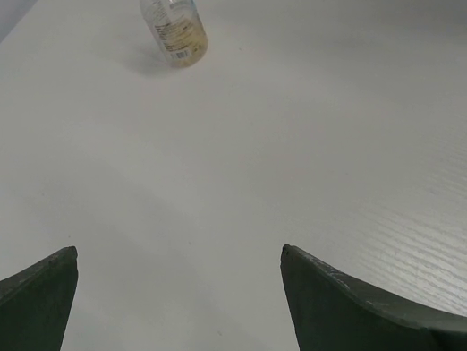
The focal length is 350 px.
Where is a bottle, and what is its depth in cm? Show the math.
Position in the image: (172, 18)
Opposite edges: (153, 35), (199, 18)
Span in pixels = √((199 - 153)² + (35 - 18)²) = 49 px
True span ≈ 4.9 cm
Distance = focal length · true span / span in pixels = 350 · 4.9 / 49 = 35.0 cm
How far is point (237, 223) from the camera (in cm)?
28.5
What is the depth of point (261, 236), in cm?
27.4
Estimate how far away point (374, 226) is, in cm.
24.8
